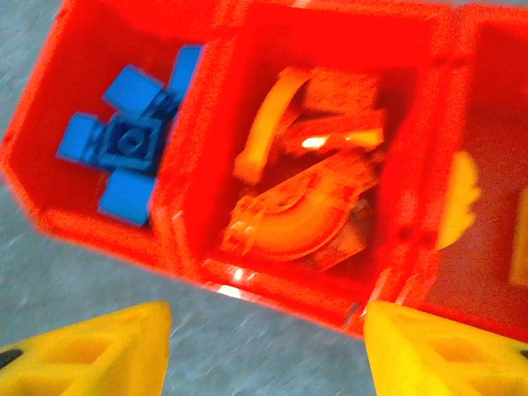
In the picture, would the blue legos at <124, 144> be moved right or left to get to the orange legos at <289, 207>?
right
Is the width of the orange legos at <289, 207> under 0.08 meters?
yes
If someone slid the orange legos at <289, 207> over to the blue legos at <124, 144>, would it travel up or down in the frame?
up
